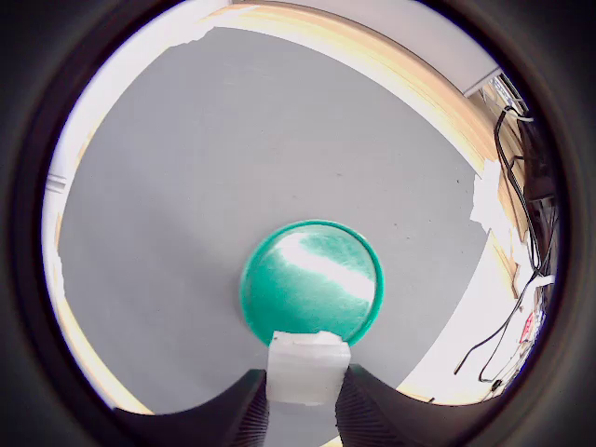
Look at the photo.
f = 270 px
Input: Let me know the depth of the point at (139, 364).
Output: 144 mm.
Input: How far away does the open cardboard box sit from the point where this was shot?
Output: Not found.
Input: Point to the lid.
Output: (311, 279)
